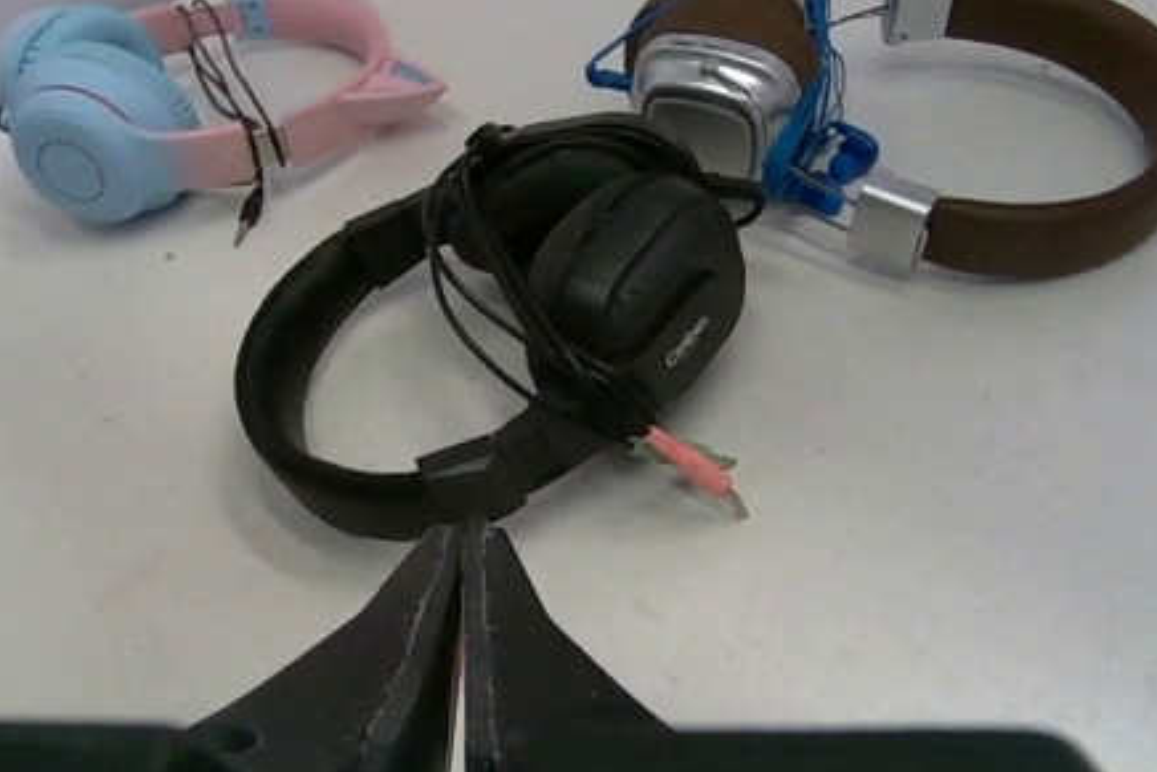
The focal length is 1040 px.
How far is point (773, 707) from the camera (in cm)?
29.1
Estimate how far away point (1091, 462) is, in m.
0.322
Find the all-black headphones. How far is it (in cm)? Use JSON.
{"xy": [593, 216], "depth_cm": 33.2}
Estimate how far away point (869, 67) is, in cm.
48.3
